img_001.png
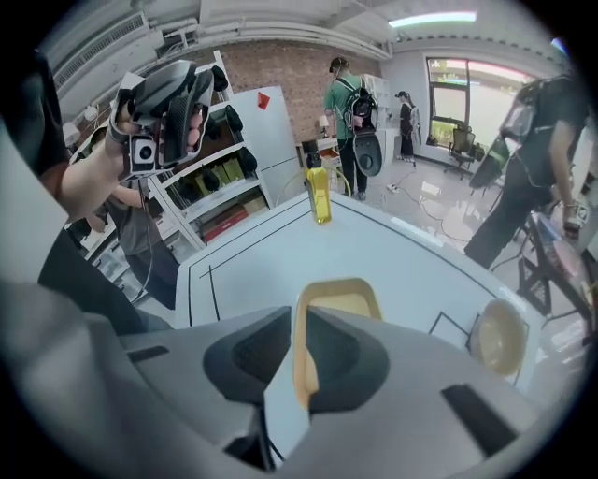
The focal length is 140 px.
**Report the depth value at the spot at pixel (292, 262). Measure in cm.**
30.6

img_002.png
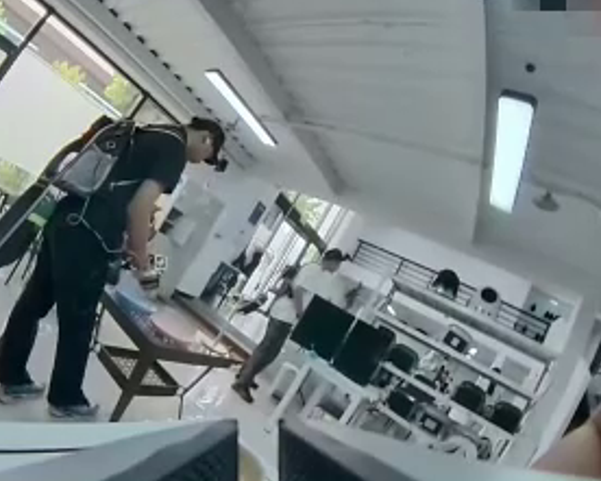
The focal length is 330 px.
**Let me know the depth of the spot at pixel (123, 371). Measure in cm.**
137.5

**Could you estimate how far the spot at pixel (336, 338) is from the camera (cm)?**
272.0

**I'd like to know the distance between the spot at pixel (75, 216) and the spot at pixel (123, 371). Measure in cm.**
78.6

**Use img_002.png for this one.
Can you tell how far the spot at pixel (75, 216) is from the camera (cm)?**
112.6

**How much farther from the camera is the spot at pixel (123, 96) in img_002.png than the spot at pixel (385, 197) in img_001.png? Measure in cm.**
206.5

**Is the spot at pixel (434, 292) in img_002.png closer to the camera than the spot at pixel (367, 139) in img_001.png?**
no

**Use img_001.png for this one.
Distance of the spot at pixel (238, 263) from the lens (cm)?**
33.8

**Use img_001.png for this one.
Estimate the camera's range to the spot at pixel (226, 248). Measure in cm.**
39.2

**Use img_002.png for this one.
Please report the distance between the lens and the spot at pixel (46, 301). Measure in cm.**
122.0

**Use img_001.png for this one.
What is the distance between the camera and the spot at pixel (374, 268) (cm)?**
24.8

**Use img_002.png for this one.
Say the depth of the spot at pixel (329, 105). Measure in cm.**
308.1

